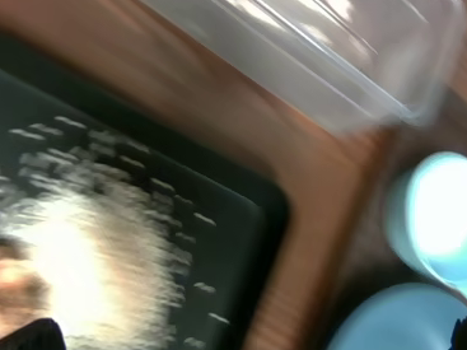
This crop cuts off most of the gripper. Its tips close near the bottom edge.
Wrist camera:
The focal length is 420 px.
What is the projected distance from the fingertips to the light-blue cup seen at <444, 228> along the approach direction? 11.0 inches
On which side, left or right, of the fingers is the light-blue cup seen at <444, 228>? right
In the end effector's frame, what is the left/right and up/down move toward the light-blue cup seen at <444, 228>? right by 7.2 inches, down by 5.5 inches
